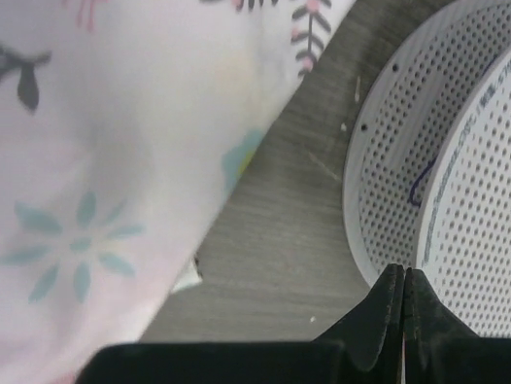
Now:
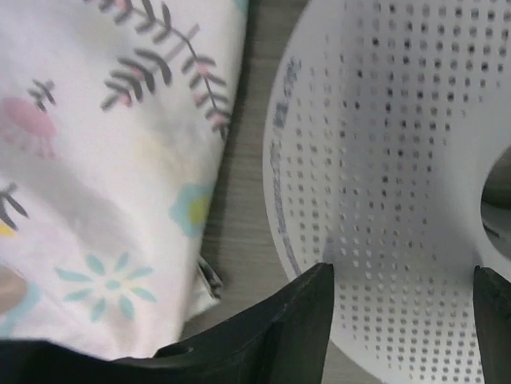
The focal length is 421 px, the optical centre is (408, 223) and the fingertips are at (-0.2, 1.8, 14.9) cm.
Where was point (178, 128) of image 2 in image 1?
[269, 58]
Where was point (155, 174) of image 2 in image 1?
[227, 104]
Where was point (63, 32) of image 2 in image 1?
out of view
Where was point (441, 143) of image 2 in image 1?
out of view
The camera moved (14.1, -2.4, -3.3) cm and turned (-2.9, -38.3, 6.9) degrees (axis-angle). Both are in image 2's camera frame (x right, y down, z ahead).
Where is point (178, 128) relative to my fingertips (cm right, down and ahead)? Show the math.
Match in image 1: (269, 58)
Lens distortion: small
With the camera's turn undone = (269, 58) rotated by (2.9, 38.3, -6.9) degrees = (540, 34)
Disparity in x = 540 - 178 = 362 px
Pixels from centre = 540 - 408 = 132 px
Depth = (focal length * move right - pixels from centre * move ahead) / disparity = (421 * 14.1 - 132 * (-3.3)) / 362 = (5936.1 - (-435.6)) / 362 = 6371.7 / 362 = 17.6 cm
Right of the camera = (x - centre x) * depth / focal length = (178 - 408) * 17.6 / 421 = -9.6 cm
Down from the camera = (y - centre y) * depth / focal length = (128 - 223) * 17.6 / 421 = -4.0 cm
Offset = (right, down, depth) - fingertips = (-9.6, -4.0, 17.6) - (-0.2, 1.8, 14.9) = (-9.4, -5.8, 2.7) cm
If I closed now, would that point be between the fingertips? no
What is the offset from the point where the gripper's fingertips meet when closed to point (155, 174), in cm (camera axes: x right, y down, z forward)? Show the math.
Match in image 1: (227, 104)
Lens distortion: small
With the camera's turn undone = (227, 104) rotated by (2.9, 38.3, -6.9) degrees = (506, 93)
Disparity in x = 506 - 155 = 351 px
Pixels from centre = 506 - 408 = 98 px
Depth = (focal length * move right - pixels from centre * move ahead) / disparity = (421 * 14.1 - 98 * (-3.3)) / 351 = (5936.1 - (-323.4)) / 351 = 6259.5 / 351 = 17.8 cm
Right of the camera = (x - centre x) * depth / focal length = (155 - 408) * 17.8 / 421 = -10.7 cm
Down from the camera = (y - centre y) * depth / focal length = (174 - 223) * 17.8 / 421 = -2.1 cm
Offset = (right, down, depth) - fingertips = (-10.7, -2.1, 17.8) - (-0.2, 1.8, 14.9) = (-10.5, -3.9, 2.9) cm
If I closed now, would that point be between the fingertips? no
